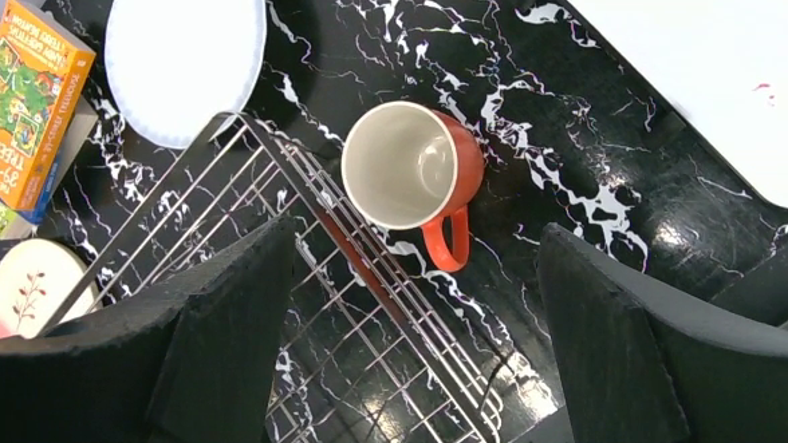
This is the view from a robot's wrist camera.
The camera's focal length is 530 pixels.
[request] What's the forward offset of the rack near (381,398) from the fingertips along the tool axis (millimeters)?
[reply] 60
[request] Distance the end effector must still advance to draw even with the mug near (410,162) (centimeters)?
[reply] 19.7
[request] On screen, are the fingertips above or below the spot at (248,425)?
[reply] above
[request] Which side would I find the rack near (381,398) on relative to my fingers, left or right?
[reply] left
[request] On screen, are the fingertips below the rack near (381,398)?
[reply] no
